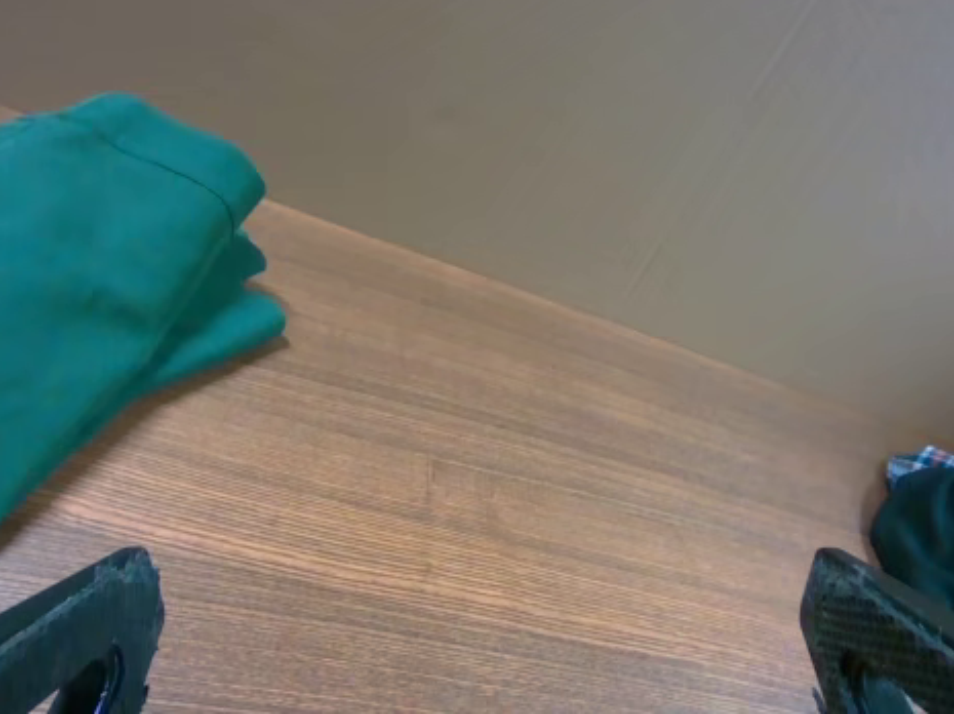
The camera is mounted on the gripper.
the green garment at (x=46, y=259) axial distance ahead of gripper: 213 mm
the green garment at (x=46, y=259) lateral side relative to the gripper: Left
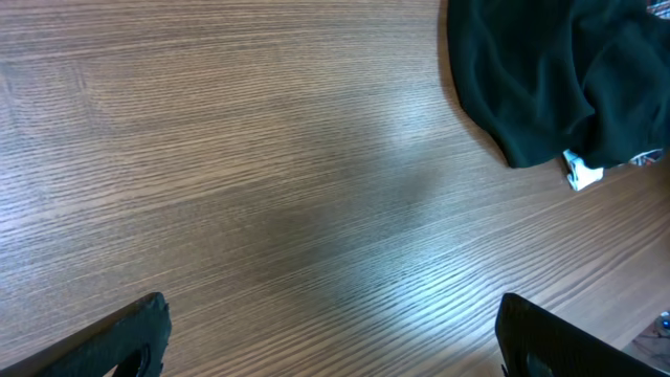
the green garment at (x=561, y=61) axial distance ahead of gripper: 265 mm
the green garment lateral side relative to the gripper: Right
